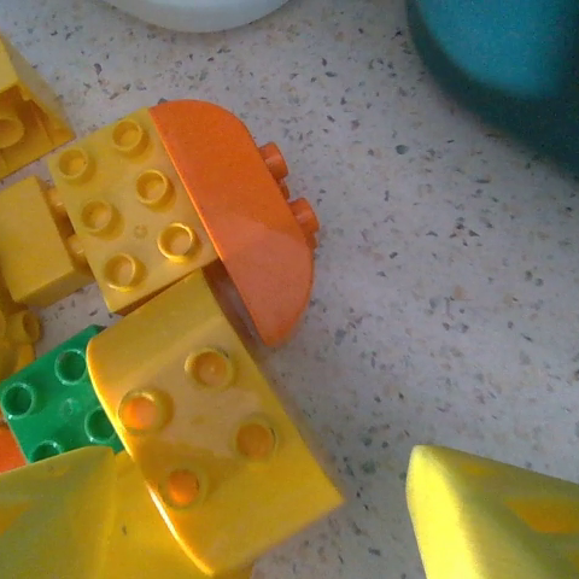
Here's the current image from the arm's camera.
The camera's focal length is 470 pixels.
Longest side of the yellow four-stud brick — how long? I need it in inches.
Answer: Around 2.3 inches.
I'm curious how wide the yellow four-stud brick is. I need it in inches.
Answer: Around 1.2 inches.
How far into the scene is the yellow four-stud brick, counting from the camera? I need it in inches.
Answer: Around 3.7 inches.
